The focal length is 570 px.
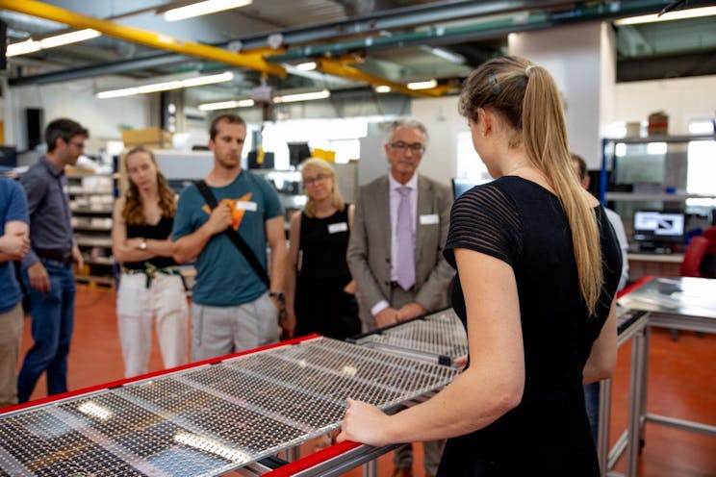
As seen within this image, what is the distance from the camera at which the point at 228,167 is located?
2.54 metres

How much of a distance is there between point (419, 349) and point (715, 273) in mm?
4823

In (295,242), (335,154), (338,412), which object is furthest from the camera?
(335,154)

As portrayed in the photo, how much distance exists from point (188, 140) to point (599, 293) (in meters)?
7.08

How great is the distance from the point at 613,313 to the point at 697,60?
9.74m

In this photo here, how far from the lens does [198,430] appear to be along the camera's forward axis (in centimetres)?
108

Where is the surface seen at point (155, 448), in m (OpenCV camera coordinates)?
(-0.36, 0.37, 1.00)

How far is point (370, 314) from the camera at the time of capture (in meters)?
2.69

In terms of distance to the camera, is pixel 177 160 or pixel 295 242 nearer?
pixel 295 242

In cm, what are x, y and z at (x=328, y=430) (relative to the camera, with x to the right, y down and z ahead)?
(-6, 37, 109)

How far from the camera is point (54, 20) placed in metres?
5.69

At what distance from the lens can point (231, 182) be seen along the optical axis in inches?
101

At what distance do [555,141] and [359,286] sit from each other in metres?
1.64

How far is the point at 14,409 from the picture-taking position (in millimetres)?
1195

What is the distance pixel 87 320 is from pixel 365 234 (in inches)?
190

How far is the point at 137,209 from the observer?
10.2ft

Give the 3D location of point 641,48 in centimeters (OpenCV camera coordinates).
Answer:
(460, -308, 920)

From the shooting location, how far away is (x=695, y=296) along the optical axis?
2770 millimetres

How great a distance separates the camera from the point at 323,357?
1587 millimetres

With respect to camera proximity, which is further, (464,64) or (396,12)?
(464,64)

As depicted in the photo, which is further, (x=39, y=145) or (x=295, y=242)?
(x=39, y=145)

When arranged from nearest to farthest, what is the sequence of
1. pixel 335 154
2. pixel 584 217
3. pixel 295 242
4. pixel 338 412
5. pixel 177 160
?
pixel 584 217 < pixel 338 412 < pixel 295 242 < pixel 335 154 < pixel 177 160

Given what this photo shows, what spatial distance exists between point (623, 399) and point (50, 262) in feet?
12.6
